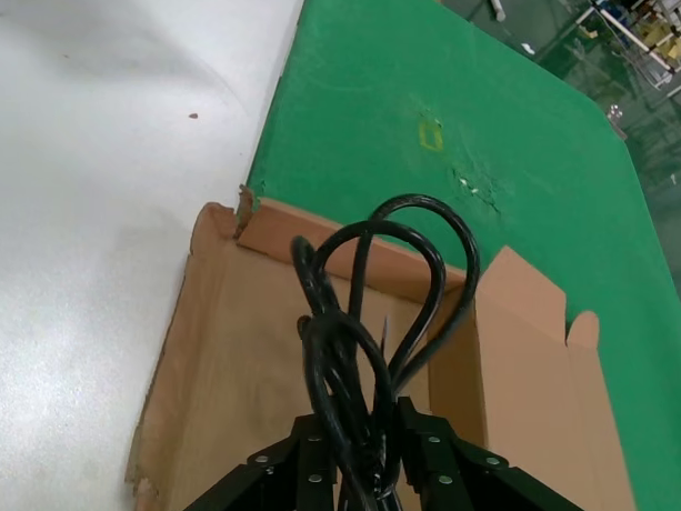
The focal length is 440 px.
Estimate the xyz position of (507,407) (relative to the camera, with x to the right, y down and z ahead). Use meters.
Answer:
(0.121, 0.110, 0.316)

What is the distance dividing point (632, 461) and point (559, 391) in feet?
0.38

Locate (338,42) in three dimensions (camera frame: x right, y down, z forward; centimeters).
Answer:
(-0.2, -23.7, 48.2)

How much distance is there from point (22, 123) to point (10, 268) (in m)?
0.11

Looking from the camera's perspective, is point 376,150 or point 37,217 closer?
point 37,217

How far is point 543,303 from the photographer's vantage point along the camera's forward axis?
1.344ft

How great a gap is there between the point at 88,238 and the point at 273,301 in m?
0.13

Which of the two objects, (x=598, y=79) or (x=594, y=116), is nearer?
(x=594, y=116)

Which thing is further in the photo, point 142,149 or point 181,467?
point 142,149

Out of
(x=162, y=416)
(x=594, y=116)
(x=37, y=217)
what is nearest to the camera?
(x=162, y=416)

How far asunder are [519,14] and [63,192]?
3541 millimetres

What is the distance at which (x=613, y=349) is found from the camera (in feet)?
1.57

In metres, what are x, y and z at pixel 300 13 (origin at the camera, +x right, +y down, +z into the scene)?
(-0.045, -0.272, 0.484)

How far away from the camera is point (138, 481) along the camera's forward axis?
192 millimetres

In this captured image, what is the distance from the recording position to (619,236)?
596 millimetres

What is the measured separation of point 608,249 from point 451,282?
349 mm

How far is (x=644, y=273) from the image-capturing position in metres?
0.58

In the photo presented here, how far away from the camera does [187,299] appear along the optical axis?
243 millimetres

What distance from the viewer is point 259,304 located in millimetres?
300

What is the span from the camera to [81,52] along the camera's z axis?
0.33 meters

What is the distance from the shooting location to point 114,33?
35.4cm

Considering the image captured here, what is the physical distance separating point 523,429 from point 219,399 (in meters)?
0.22

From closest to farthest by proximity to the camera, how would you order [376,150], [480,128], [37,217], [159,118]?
[37,217], [159,118], [376,150], [480,128]
